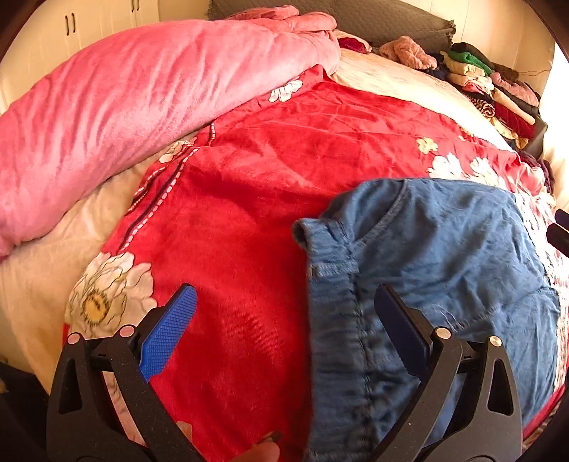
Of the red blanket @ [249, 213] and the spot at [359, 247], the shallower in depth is the spot at [359, 247].
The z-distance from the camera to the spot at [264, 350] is 125 millimeters.
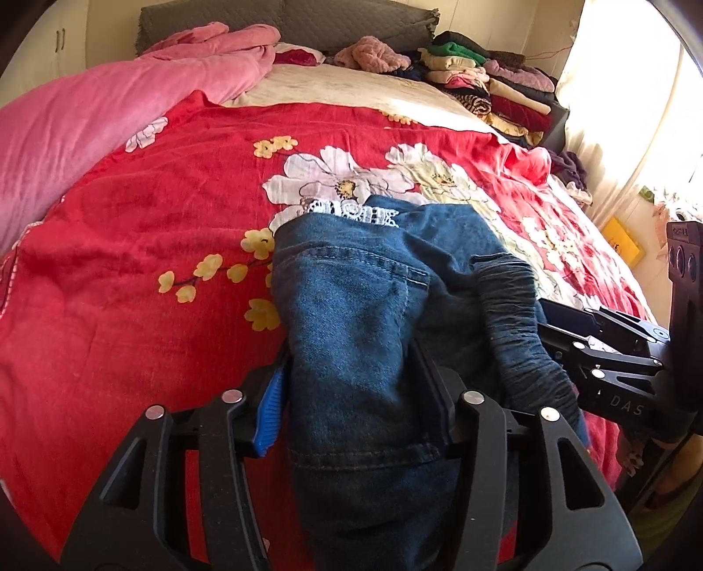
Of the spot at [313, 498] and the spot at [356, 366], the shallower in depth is the spot at [313, 498].
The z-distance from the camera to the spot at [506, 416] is 66 millimeters.
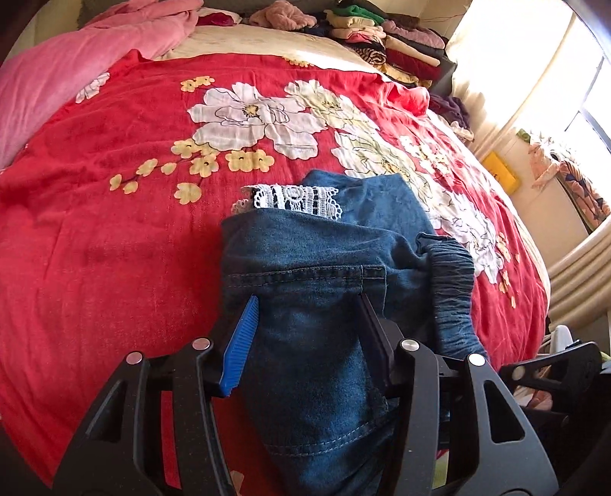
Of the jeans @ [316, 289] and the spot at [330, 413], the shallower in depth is the spot at [330, 413].
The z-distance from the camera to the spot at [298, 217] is 131 millimeters.
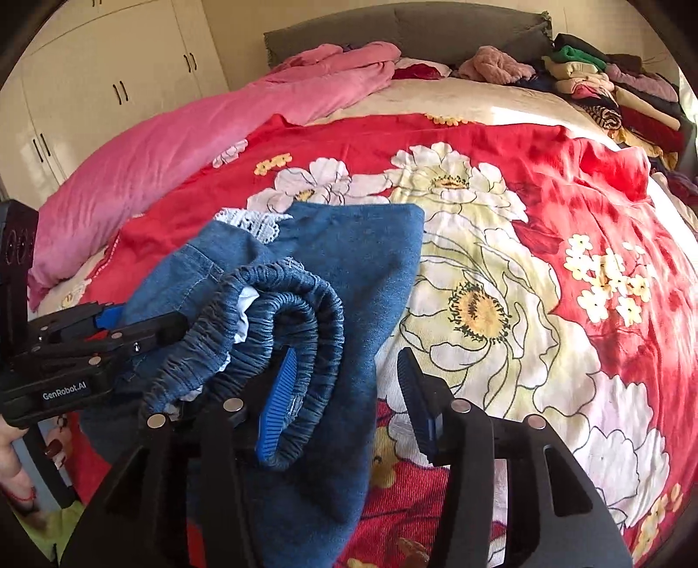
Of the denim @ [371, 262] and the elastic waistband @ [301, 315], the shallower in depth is the elastic waistband.
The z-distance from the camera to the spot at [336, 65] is 920 millimeters.
